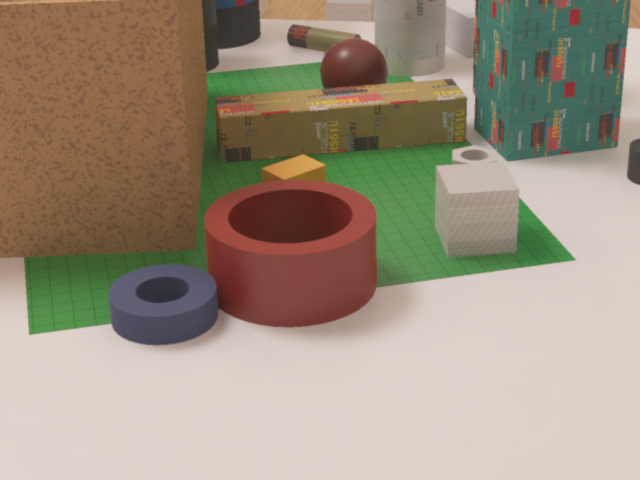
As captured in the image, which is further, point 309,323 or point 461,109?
point 461,109

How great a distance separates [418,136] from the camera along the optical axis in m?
0.984

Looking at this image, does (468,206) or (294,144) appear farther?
(294,144)

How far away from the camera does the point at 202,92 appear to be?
40.07 inches

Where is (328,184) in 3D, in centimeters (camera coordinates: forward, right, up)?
(81.1, 0.5, 3.5)

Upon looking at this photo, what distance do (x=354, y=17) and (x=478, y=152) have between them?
5.621 ft

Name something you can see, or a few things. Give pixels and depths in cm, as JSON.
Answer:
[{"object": "ball", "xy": [353, 64], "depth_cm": 103.1}, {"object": "battery", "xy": [316, 37], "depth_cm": 118.8}]

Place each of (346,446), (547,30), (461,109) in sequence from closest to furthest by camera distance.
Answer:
(346,446) < (547,30) < (461,109)

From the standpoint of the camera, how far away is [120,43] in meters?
0.773

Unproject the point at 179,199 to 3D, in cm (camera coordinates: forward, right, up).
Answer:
(82.2, -9.1, 2.6)

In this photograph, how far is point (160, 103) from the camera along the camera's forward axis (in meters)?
0.792

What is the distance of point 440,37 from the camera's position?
1.127m

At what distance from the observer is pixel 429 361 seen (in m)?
0.711

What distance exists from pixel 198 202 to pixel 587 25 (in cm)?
31.0

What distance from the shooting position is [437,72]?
1.140 meters

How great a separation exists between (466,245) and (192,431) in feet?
0.812

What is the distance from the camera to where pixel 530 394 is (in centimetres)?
67.9

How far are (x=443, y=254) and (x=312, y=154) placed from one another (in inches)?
7.46
